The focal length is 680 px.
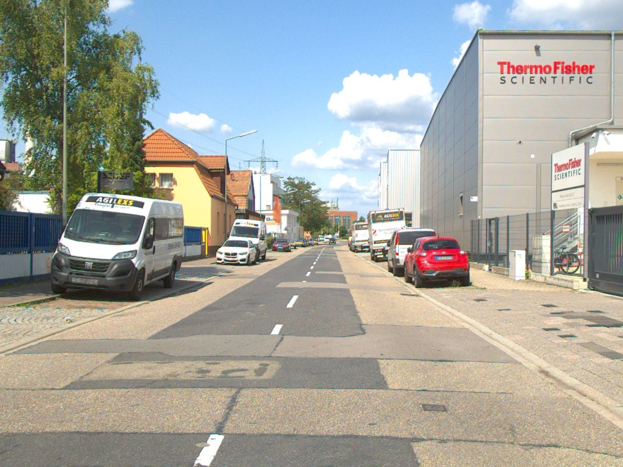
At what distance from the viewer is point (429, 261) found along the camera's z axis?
2137 cm

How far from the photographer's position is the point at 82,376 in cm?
759

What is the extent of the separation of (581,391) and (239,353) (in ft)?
13.5

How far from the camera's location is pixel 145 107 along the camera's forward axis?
22923 millimetres

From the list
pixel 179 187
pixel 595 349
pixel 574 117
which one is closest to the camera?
pixel 595 349

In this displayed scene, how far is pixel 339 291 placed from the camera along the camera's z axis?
19.1 meters

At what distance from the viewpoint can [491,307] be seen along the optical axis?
14492mm

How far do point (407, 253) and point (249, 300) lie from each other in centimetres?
1277

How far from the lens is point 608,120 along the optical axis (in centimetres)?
3101

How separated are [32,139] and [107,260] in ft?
36.8

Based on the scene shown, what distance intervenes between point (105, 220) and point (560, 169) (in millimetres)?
14794

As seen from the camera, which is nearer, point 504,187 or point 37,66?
point 37,66

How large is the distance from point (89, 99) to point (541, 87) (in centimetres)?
2008

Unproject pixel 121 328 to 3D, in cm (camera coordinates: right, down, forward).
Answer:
(-311, 149, 1128)

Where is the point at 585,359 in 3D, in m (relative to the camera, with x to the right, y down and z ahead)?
(3.47, 1.52, 8.45)

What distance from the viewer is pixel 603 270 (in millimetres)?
17421

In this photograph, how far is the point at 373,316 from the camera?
13104 millimetres

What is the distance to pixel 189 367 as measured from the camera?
7.93 m

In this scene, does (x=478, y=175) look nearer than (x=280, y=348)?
No

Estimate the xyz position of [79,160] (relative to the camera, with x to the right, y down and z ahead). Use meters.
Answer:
(-7.51, -2.24, 22.46)

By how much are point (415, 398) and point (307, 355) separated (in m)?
2.53

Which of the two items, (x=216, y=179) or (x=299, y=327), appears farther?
(x=216, y=179)

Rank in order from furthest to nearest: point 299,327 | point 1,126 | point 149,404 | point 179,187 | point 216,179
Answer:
point 216,179, point 179,187, point 1,126, point 299,327, point 149,404
